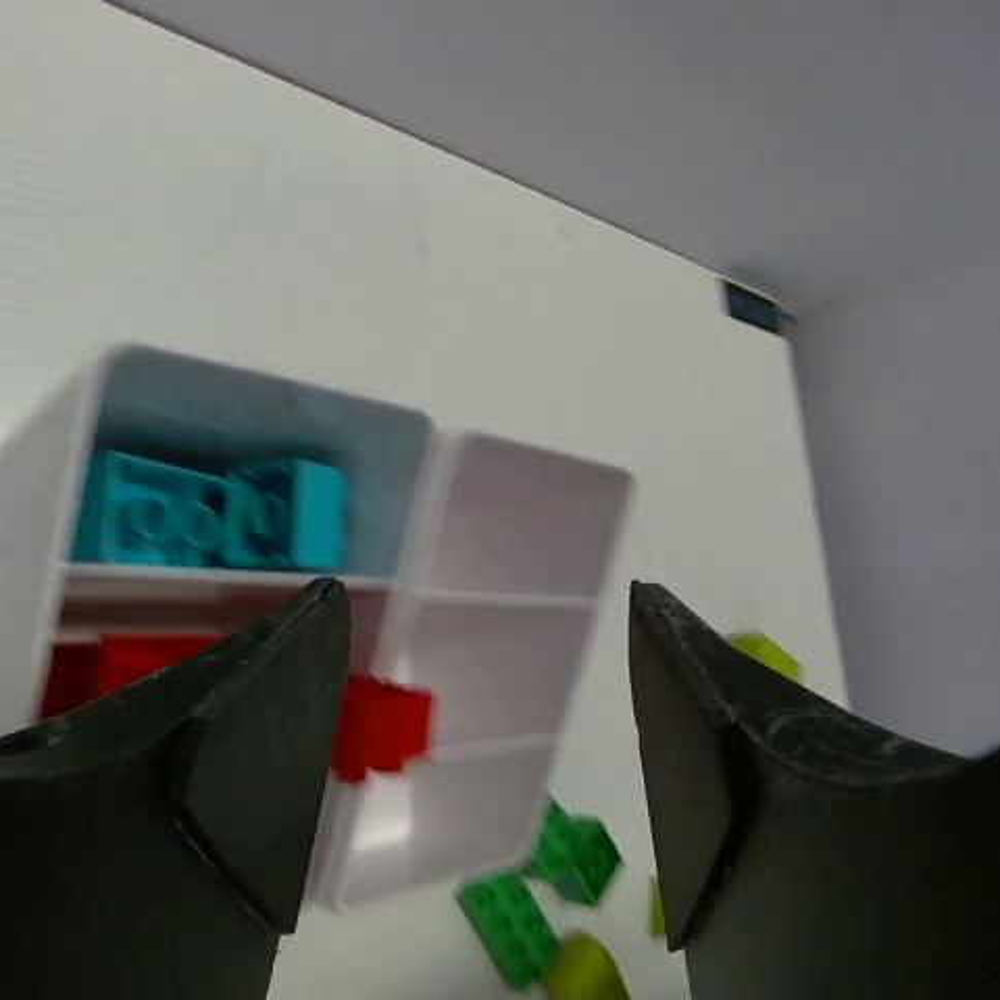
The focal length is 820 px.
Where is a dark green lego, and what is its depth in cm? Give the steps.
Pixel: (501, 907)
Opposite edges: (484, 943), (540, 911)
Size in pixels = sqrt((540 - 484)**2 + (943 - 911)**2) = 64 px
Physical size ~ 3.2 cm
Depth = focal length * physical size / size in pixels = 820 * 3.2 / 64 = 41.0 cm
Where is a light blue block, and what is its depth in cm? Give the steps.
Pixel: (288, 505)
Opposite edges: (227, 512), (343, 516)
Size in pixels = sqrt((343 - 227)**2 + (516 - 512)**2) = 116 px
Physical size ~ 3.7 cm
Depth = focal length * physical size / size in pixels = 820 * 3.7 / 116 = 26.2 cm
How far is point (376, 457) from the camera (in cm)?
24.9
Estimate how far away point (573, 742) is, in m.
0.455
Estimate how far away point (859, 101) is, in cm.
46.3
